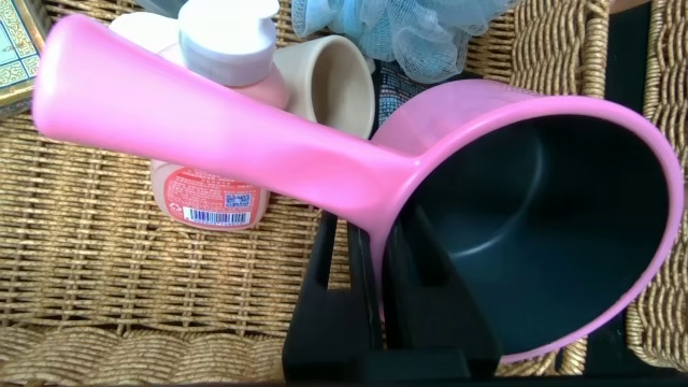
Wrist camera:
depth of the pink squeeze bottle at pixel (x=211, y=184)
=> 15.0 centimetres.
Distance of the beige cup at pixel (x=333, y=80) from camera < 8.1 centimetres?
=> No.
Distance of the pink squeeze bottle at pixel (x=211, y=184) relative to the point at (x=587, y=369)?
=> 27.9 centimetres.
